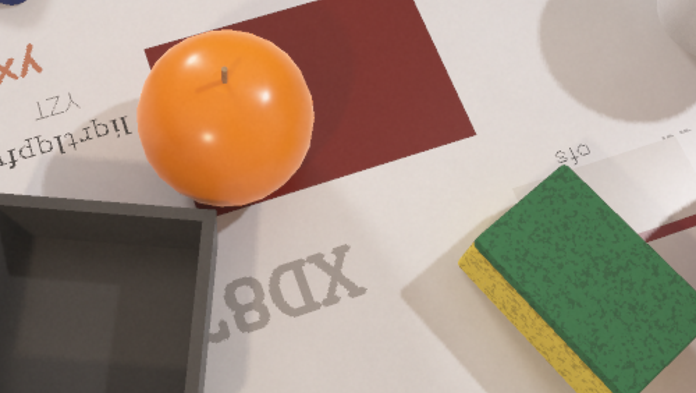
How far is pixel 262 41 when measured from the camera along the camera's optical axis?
38.1cm

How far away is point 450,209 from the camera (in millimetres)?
429

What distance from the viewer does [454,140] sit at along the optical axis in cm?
44.2

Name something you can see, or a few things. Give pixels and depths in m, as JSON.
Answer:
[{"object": "tray", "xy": [84, 321], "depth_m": 0.389}, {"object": "sponge", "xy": [586, 290], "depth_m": 0.385}]

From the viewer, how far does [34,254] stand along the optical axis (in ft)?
1.299

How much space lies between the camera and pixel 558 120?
1.482ft

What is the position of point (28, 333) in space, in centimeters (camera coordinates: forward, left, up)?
(38.4, 13.8, -6.0)

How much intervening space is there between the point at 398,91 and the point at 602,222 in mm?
115

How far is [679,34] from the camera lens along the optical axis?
0.466 m

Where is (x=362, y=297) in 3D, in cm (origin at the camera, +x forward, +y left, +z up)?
(41.0, -0.6, -4.5)

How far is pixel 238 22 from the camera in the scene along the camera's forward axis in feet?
1.480

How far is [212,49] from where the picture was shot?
0.368m
